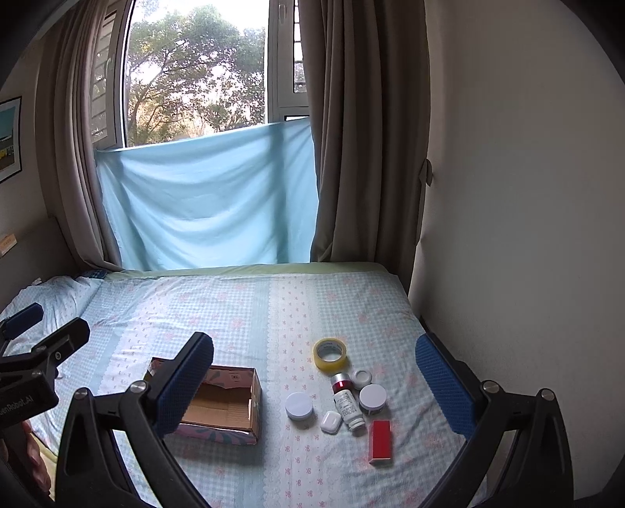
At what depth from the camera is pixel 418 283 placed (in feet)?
3.485

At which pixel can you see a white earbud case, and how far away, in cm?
(330,422), 49.4 cm

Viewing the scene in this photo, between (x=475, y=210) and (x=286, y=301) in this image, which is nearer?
(x=475, y=210)

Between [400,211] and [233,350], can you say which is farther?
[400,211]

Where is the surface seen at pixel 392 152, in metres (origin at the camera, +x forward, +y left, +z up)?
(0.852, -0.323, 0.467)

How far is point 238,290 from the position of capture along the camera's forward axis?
923mm

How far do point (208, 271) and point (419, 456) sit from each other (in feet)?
3.506

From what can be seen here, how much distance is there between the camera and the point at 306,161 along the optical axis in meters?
1.045

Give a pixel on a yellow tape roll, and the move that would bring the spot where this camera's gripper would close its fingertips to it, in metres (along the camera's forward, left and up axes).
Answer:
(331, 354), offset (0.556, -0.055, -0.222)

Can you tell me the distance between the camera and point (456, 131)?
0.635 metres

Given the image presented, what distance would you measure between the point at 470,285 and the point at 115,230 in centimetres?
184.5

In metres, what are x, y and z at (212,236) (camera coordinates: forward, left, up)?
(1.186, 0.531, 0.167)

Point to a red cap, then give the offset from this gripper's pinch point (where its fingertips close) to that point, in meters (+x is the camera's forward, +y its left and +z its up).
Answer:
[340,382], offset (0.431, -0.071, -0.257)

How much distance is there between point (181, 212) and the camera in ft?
3.624

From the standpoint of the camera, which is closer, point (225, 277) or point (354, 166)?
point (354, 166)

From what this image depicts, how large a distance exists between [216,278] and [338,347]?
615mm

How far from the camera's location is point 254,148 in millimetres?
992

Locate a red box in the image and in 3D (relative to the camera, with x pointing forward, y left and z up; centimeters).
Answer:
[381,442], at (41.4, -15.4, -38.9)

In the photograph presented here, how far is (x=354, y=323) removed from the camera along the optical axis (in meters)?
0.784

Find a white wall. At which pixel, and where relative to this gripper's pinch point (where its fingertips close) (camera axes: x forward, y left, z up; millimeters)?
[508,195], offset (342, -538, 236)

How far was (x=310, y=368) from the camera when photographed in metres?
0.644

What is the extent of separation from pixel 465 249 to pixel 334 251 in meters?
0.570

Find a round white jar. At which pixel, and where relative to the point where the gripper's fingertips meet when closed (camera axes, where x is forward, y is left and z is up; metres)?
(299, 405), offset (0.384, 0.033, -0.299)
